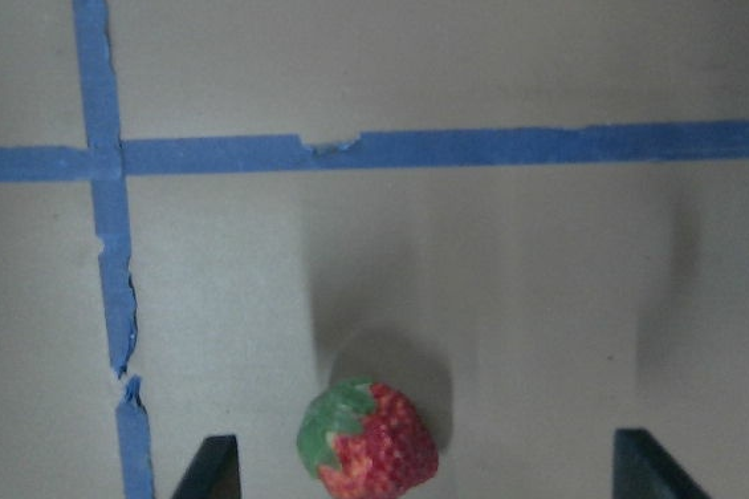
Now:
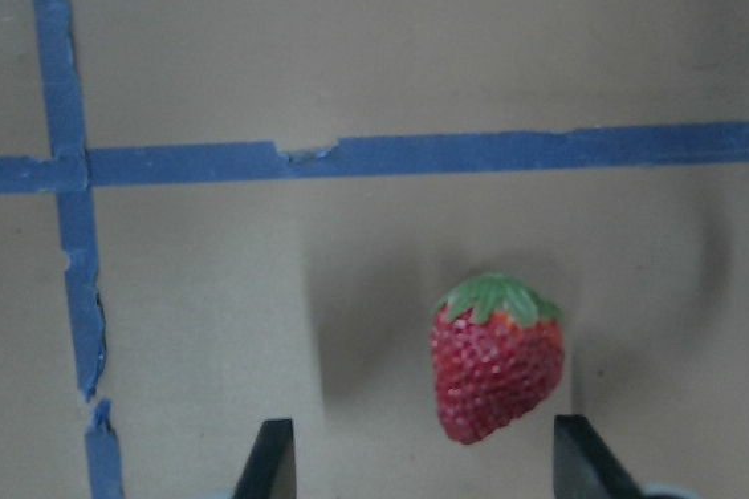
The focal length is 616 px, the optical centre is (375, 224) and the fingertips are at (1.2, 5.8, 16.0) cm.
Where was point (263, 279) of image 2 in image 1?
[287, 264]
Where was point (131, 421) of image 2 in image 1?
[160, 397]
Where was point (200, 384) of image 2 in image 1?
[227, 363]
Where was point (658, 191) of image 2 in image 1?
[664, 185]
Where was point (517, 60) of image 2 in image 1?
[533, 60]
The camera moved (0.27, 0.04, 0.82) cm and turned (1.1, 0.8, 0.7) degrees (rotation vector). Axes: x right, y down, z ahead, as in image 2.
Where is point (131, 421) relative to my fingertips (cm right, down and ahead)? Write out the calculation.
Same point in image 1: (160, 397)
Lens distortion: small
Corrected for the turn = (160, 397) rotated by (-1.1, -0.8, -0.7) degrees = (151, 413)
Shift in x = 151 - 131 = 20 px
Pixels from centre = 151 - 375 = -224 px
Depth = (focal length * move right - pixels from centre * move ahead) / shift = (616 * 0.27 - (-224) * 0.82) / 20 = (166.32 - (-183.68)) / 20 = 350 / 20 = 17.5 cm
Right of the camera = (x - centre x) * depth / focal length = (131 - 375) * 17.5 / 616 = -6.9 cm
Down from the camera = (y - centre y) * depth / focal length = (421 - 224) * 17.5 / 616 = 5.6 cm
From the fingertips = (right, down, depth) - fingertips = (-6.9, 5.6, 17.5) - (1.2, 5.8, 16.0) = (-8.1, -0.2, 1.5) cm
If I closed now, would that point be between the fingertips? no
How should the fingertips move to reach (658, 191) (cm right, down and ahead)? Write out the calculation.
Same point in image 1: (664, 185)
Lens distortion: small
Corrected for the turn = (664, 185) rotated by (-1.1, -0.8, -0.7) degrees = (653, 194)
Shift in x = 653 - 658 = -5 px, too small to triangulate
Estimated depth: about 15.6 cm
Right of the camera = (x - centre x) * depth / focal length = (658 - 375) * 15.6 / 616 = 7.2 cm
Down from the camera = (y - centre y) * depth / focal length = (191 - 224) * 15.6 / 616 = -0.8 cm
From the fingertips = (right, down, depth) - fingertips = (7.2, -0.8, 15.6) - (1.2, 5.8, 16.0) = (6.0, -6.6, -0.4) cm
If I closed now, would that point be between the fingertips? no
